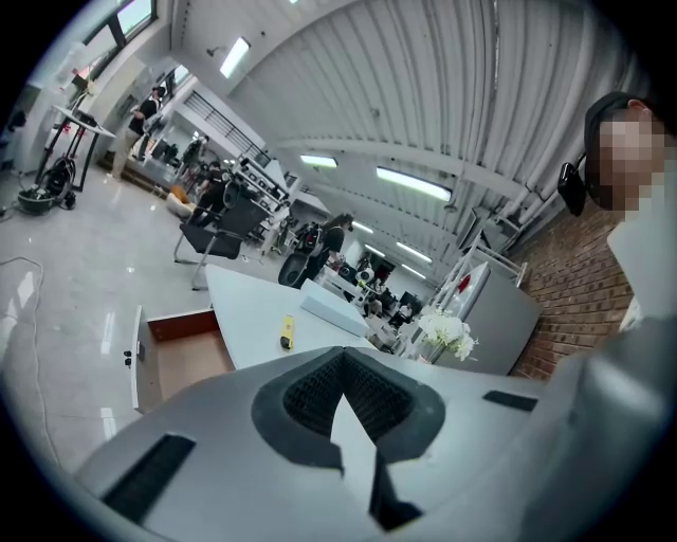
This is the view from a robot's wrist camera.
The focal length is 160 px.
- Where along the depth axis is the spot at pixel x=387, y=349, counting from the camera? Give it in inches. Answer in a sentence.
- From the viewpoint of this photo, the spot at pixel x=387, y=349 is 97.7 inches away.
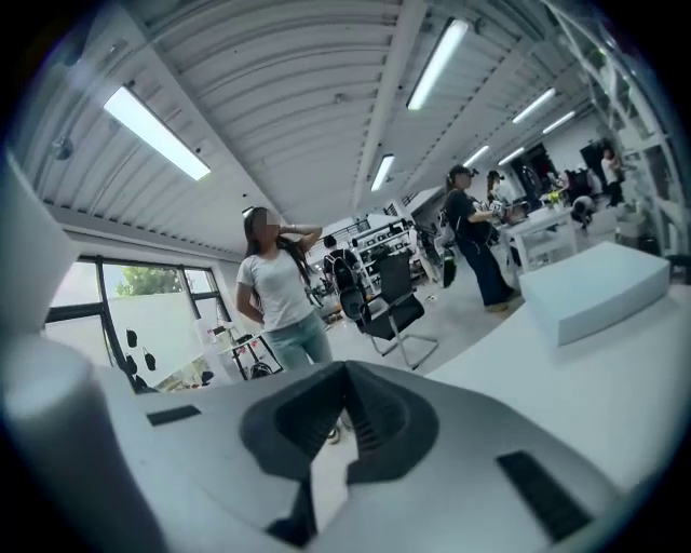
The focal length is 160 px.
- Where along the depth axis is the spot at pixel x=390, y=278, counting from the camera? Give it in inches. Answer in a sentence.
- From the viewpoint of this photo, the spot at pixel x=390, y=278 is 66.6 inches away.
